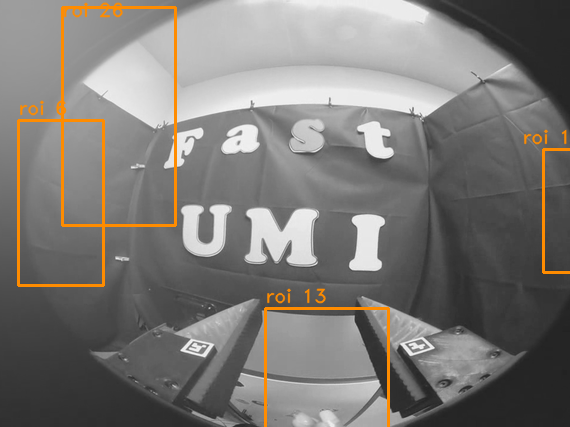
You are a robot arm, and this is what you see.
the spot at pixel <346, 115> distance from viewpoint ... 966 mm
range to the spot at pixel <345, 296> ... 800 mm
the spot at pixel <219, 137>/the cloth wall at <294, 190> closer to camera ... The cloth wall at <294, 190>
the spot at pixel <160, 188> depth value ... 1088 mm
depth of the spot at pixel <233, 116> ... 1132 mm
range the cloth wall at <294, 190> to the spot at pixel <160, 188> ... 885 mm
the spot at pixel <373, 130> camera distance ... 915 mm
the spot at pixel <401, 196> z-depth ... 850 mm
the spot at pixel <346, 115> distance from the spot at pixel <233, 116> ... 733 mm
